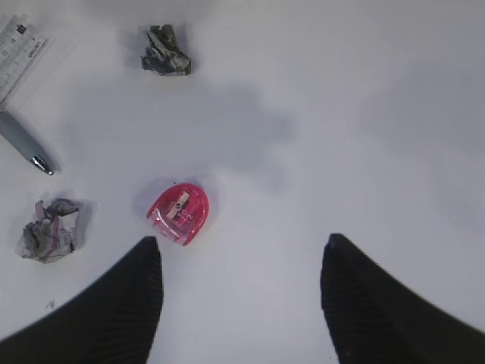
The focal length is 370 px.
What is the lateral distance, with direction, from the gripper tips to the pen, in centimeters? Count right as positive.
-15.6
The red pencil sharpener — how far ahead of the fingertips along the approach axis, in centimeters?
12.3
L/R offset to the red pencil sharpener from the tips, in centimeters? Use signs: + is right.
-4.1
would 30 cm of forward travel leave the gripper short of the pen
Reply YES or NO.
NO
